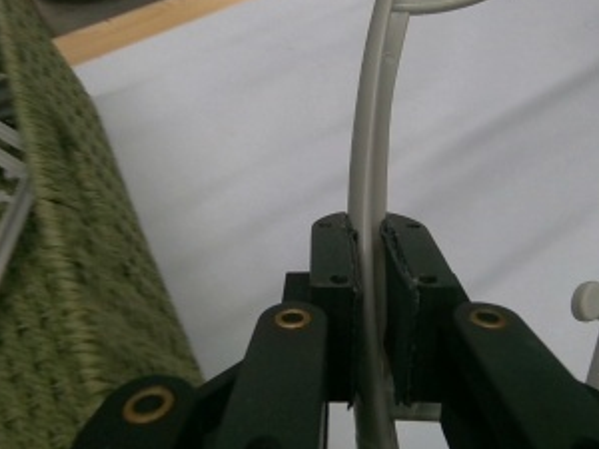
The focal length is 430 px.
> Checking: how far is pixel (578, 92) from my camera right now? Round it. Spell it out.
Thirty-two centimetres
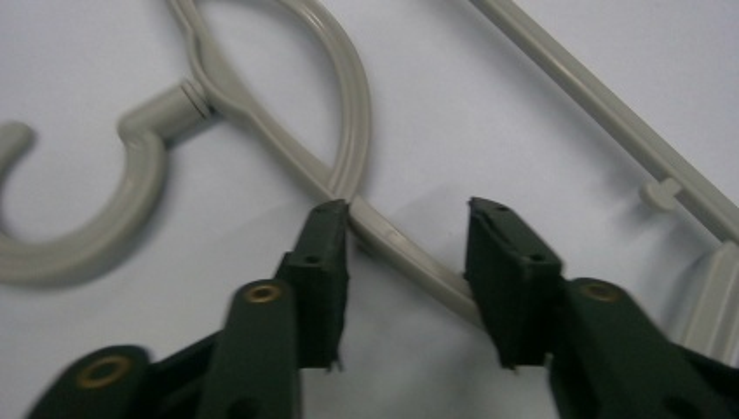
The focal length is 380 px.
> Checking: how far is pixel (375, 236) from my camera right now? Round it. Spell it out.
Ten centimetres
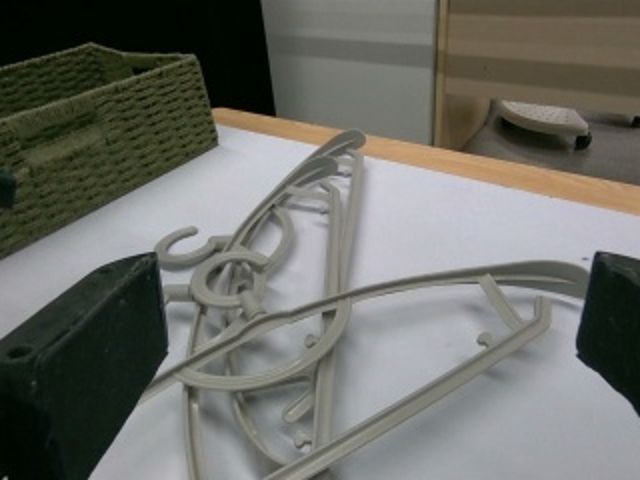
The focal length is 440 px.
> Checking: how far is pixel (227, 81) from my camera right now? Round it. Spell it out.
One hundred fifty-seven centimetres
